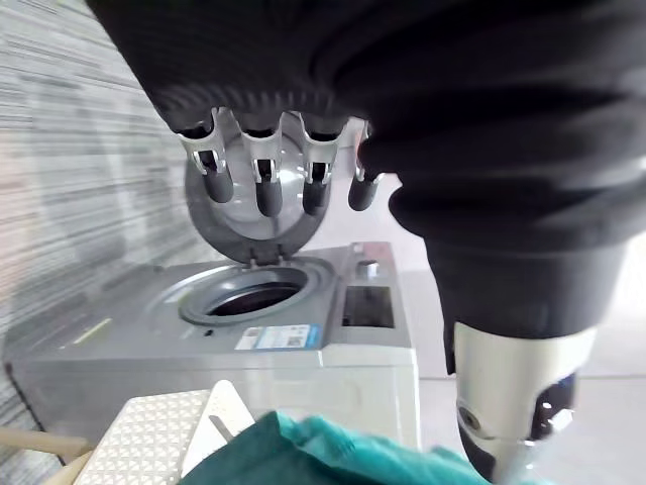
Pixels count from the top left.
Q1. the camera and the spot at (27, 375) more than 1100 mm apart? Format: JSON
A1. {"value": false}

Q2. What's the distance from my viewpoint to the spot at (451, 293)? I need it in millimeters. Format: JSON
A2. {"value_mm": 74}

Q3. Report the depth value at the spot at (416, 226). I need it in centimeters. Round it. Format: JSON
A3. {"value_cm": 7}

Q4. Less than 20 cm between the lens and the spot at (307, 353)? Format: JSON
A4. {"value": false}

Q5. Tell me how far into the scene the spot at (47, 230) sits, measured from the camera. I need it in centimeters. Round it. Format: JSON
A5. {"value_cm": 70}

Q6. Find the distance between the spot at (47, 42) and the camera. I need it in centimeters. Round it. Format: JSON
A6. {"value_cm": 72}

